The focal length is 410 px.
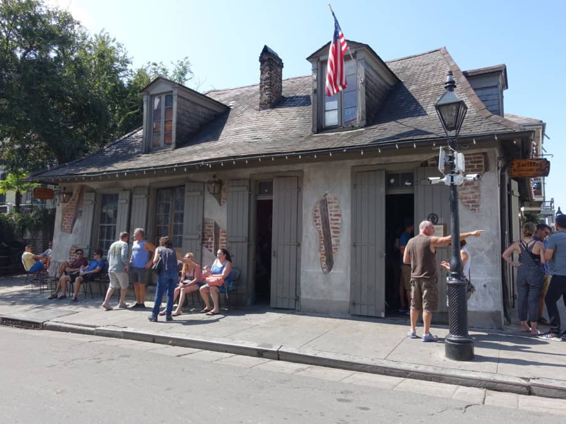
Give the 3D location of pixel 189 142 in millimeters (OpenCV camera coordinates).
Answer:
(-2616, -1945, 11579)

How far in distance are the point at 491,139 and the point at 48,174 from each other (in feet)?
35.9

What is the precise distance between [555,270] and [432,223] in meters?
1.99

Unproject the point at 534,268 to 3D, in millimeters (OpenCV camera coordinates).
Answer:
(4093, 919, 6567)

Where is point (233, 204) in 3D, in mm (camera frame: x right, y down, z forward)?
(-1127, -170, 9391)

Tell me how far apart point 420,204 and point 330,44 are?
4.36m

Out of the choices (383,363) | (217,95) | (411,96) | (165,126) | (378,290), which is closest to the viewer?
(383,363)

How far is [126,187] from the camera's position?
36.5 ft

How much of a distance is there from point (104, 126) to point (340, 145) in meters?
11.5

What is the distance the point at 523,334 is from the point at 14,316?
9526 millimetres

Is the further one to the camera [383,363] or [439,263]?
[439,263]

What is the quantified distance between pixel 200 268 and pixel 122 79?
50.7 ft

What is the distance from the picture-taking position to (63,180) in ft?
37.4

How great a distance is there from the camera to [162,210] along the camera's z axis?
10783 millimetres

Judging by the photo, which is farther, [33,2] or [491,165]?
[33,2]

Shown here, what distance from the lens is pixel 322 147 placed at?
788 centimetres

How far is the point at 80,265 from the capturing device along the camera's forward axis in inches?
417

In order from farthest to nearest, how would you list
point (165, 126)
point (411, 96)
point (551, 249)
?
point (165, 126)
point (411, 96)
point (551, 249)

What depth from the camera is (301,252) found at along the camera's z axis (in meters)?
8.52

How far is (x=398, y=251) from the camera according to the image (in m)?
9.31

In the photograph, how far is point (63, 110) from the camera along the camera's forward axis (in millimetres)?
14923

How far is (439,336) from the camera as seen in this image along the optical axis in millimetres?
6411

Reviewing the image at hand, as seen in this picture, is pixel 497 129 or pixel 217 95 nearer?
pixel 497 129
